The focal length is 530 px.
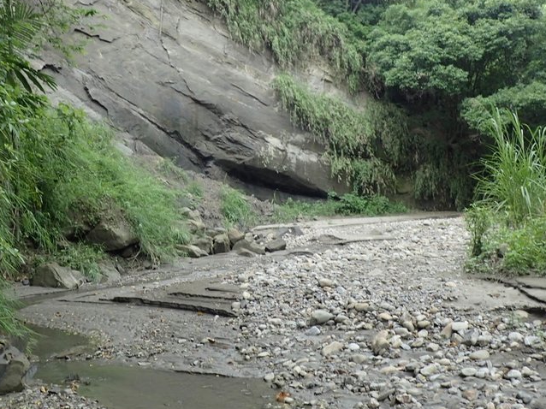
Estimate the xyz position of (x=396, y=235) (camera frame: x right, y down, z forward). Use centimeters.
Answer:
(214, 54, 957)

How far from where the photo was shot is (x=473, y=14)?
15.5 metres

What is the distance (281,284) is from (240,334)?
1316 mm

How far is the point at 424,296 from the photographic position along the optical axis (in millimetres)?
4825

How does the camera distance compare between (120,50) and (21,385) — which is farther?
(120,50)

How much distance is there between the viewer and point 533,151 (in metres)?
6.21

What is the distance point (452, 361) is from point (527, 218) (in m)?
2.72

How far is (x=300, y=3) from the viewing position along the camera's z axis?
54.7ft

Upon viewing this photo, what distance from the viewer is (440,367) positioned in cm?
360

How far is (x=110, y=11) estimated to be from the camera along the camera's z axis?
13.2 meters

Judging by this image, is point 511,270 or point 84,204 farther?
point 84,204

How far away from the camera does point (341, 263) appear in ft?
22.3

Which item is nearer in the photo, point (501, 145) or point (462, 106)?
point (501, 145)

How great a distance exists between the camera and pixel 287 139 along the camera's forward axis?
1498 cm

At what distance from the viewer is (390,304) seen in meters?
4.77

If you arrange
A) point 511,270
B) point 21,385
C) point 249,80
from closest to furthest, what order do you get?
1. point 21,385
2. point 511,270
3. point 249,80

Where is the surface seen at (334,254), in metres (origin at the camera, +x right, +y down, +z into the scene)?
(0.86, 0.71, 7.70)

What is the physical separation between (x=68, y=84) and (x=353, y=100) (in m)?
8.70

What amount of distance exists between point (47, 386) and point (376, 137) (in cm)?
1438

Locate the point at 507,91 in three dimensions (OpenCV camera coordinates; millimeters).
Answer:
(6051, -2936, 14453)

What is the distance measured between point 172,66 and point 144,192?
5.57 m

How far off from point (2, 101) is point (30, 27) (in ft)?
5.47

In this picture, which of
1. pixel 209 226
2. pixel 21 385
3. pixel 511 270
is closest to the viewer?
pixel 21 385
